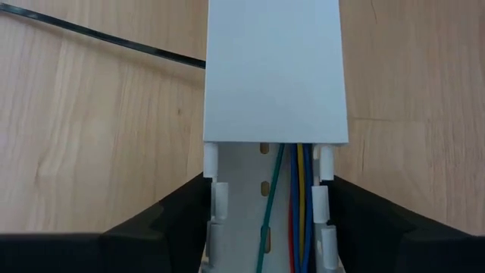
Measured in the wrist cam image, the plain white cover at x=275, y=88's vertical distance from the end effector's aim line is 4.3 centimetres up.
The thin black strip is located 8.6 centimetres from the end effector's fingertips.
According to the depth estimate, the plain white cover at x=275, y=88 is 8.6 centimetres from the camera.
